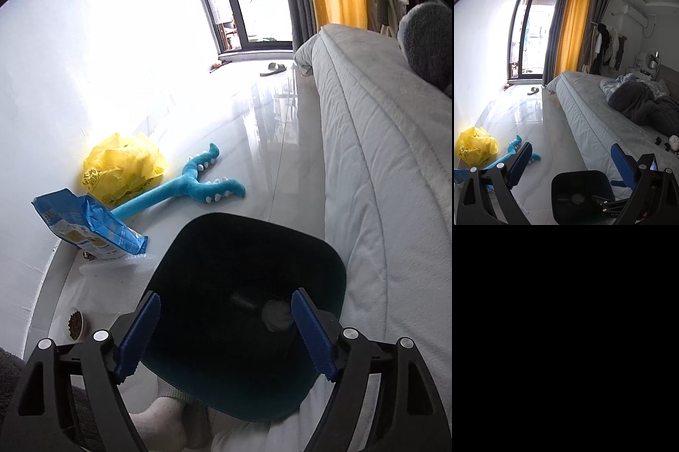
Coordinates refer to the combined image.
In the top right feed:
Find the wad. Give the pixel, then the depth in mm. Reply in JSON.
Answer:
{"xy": [577, 199], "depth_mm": 443}

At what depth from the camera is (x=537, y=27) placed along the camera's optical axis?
1536 mm

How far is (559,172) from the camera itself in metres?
0.62

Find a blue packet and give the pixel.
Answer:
(455,176)

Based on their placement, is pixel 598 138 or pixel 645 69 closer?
pixel 598 138

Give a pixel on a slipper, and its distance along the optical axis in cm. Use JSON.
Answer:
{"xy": [533, 91], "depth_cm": 163.2}

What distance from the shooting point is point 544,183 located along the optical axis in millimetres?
532

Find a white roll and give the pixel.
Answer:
(674, 142)

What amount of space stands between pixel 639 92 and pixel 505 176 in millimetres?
540

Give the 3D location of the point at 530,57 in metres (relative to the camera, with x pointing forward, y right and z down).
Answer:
(1.874, -0.750, -1.125)

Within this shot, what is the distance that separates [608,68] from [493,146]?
2379mm

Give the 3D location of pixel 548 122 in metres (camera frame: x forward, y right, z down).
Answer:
(1.057, -0.183, 0.096)

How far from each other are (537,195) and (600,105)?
0.62 metres

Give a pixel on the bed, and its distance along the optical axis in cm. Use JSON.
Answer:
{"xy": [589, 112], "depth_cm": 52.4}

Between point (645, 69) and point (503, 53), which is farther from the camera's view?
point (645, 69)

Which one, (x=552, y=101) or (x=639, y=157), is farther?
(x=552, y=101)

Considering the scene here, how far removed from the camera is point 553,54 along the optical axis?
5.256ft

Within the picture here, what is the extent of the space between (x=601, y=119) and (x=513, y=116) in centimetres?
94.2

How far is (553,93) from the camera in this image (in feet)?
4.65

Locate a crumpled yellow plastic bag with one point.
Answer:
(476, 147)

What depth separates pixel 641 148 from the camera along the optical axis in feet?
0.92

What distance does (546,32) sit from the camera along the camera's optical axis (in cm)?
164.8

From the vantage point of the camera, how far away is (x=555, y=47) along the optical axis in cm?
153.9
